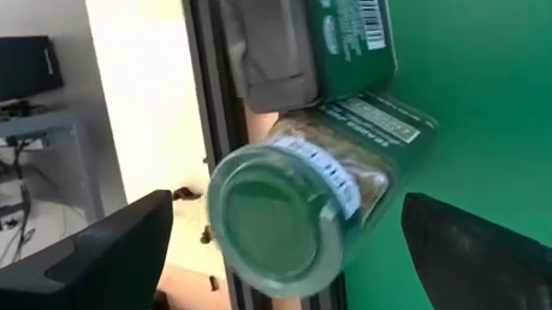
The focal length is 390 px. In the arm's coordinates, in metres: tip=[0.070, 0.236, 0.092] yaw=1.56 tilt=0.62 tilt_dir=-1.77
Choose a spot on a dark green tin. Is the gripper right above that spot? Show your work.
Dark green tin: at (337, 3)
Going straight down, the gripper lands at: (278, 213)
Gap right in the image ≈ -0.005 m (measured parallel to the ground, though from here the point appears right of the landing spot)
Gap up in the image ≈ 0.060 m
Image right, in the arm's axes = (cos(yaw), sin(yaw)) = (cos(1.56), sin(1.56)) = (0.011, 1.000)
Image up, in the arm's axes = (-sin(yaw), cos(yaw)) = (-1.000, 0.011)
Move = gap right × image right + gap up × image up = -0.005 × (0.011, 1.000) + 0.060 × (-1.000, 0.011) = (-0.060, -0.004) m
Goal = tip + move = (0.070, 0.236) + (-0.060, -0.004) = (0.010, 0.232) m
Length of the move = √((-0.060)² + (-0.004)²) = 0.060 m
Lined up (within 0.02 m)? 0.060 ≥ 0.02, so no
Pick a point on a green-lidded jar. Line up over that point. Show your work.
Green-lidded jar: at (306, 207)
Going straight down, the gripper lands at: (278, 213)
Gap right in the image ≈ 0.011 m
Gap up in the image ≈ 0.005 m
Image right, in the arm's axes = (cos(yaw), sin(yaw)) = (cos(1.56), sin(1.56)) = (0.011, 1.000)
Image up, in the arm's axes = (-sin(yaw), cos(yaw)) = (-1.000, 0.011)
Move = gap right × image right + gap up × image up = 0.011 × (0.011, 1.000) + 0.005 × (-1.000, 0.011) = (-0.005, 0.011) m
Goal = tip + move = (0.070, 0.236) + (-0.005, 0.011) = (0.065, 0.247) m
Length of the move = √((-0.005)² + 0.011²) = 0.012 m
Lined up before moving (within 0.02 m)? 0.012 < 0.02, so yes
